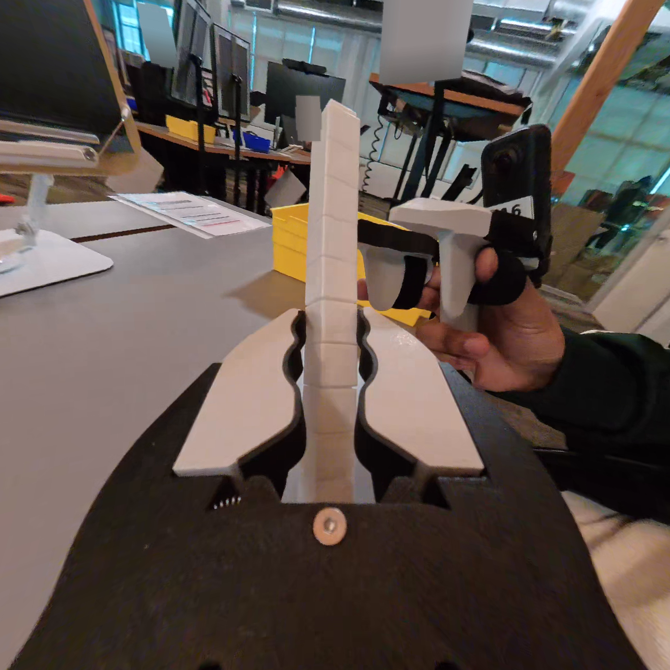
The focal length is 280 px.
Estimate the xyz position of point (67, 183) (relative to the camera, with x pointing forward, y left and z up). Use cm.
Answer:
(278.8, 265.0, 150.7)

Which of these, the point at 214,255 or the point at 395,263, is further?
the point at 214,255

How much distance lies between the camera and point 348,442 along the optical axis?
0.126 meters

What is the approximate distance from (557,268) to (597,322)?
0.998 meters

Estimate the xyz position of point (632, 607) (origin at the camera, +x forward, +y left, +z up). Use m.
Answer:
(0.181, -0.192, -0.176)

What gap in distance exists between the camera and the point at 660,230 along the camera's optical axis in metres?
2.706

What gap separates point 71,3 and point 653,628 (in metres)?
0.682

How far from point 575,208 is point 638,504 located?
4.316 meters

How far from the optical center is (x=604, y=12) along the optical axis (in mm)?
2615

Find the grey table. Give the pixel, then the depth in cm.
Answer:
[109, 344], 27.5 cm

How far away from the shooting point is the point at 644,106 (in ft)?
13.156

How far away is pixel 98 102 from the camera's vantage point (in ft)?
0.998

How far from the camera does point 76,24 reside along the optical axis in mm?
284

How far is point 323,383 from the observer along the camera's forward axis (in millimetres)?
124

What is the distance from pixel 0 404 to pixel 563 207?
4.638 meters

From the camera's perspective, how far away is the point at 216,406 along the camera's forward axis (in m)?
0.078

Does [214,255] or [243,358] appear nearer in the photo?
[243,358]

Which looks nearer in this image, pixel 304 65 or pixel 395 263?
pixel 395 263
